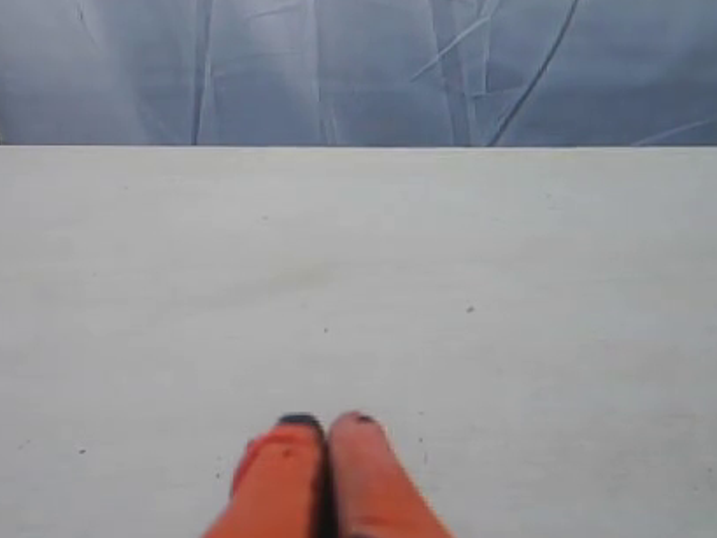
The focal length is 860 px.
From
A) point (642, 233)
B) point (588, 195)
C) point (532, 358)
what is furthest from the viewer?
point (588, 195)

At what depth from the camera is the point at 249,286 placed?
0.508m

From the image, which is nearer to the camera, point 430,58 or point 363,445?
point 363,445

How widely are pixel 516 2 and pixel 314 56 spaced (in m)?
0.185

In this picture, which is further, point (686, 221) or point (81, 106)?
point (81, 106)

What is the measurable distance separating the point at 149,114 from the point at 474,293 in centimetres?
42.0

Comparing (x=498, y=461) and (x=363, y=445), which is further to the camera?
(x=498, y=461)

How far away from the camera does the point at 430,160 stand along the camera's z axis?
0.664 metres

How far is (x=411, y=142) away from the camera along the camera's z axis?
831 mm

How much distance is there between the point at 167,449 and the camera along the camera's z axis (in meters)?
0.391

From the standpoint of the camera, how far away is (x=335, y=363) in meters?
0.446

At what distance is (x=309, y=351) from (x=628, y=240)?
23.3cm

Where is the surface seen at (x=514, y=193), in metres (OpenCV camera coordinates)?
(0.110, -0.054, 0.616)

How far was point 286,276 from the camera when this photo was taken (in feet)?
1.700

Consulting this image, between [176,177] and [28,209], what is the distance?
0.106 meters

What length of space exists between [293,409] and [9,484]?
0.426ft

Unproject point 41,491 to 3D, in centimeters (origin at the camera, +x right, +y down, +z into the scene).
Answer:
(-13.5, 9.5, 36.7)

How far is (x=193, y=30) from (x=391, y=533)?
0.735 metres

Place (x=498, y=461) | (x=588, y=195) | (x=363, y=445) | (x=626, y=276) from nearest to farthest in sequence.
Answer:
1. (x=363, y=445)
2. (x=498, y=461)
3. (x=626, y=276)
4. (x=588, y=195)

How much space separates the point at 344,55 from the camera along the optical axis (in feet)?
2.580

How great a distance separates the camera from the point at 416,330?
0.473 meters

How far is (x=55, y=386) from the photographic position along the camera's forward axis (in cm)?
42.7

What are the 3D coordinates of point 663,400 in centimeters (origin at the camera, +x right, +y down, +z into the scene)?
(14.6, 6.3, 42.7)
